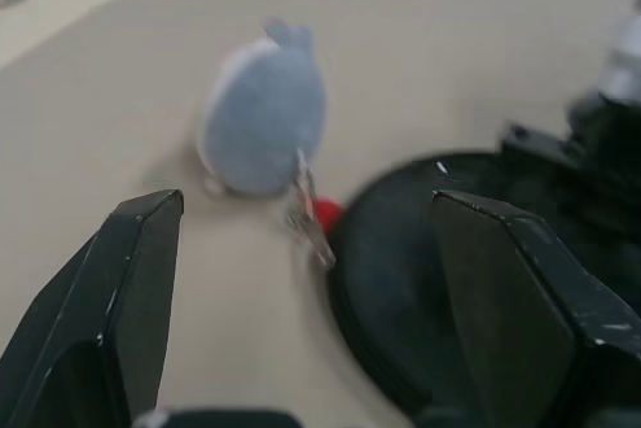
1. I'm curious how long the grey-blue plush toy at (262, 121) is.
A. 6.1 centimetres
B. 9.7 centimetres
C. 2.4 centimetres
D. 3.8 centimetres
B. 9.7 centimetres
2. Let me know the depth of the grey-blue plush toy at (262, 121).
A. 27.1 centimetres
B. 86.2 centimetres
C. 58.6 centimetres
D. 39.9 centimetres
A. 27.1 centimetres
